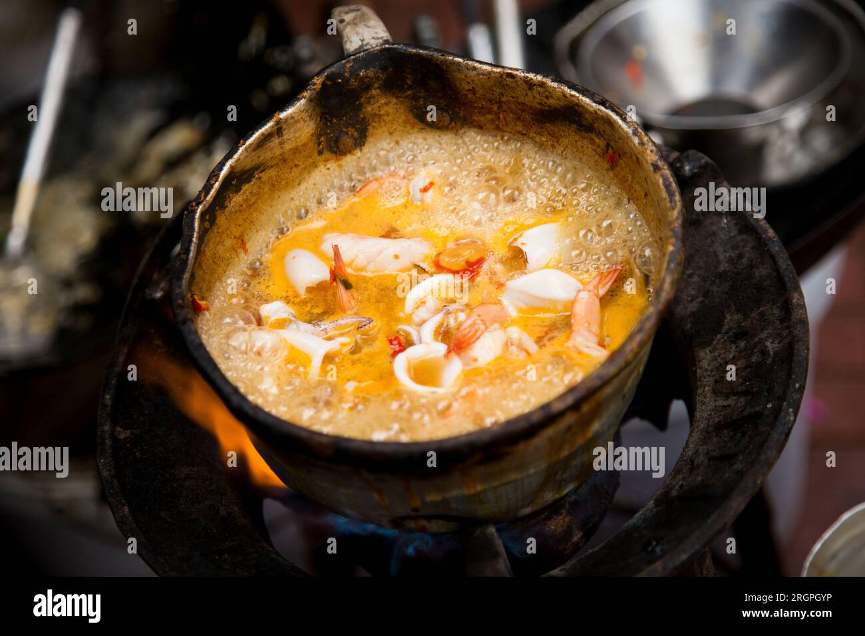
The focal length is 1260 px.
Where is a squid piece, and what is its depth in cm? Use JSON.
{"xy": [376, 252], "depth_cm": 48.7}
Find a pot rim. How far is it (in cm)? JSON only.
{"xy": [438, 445], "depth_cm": 40.2}
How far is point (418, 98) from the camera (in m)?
0.506
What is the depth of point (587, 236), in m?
0.484
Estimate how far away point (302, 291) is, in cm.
48.7
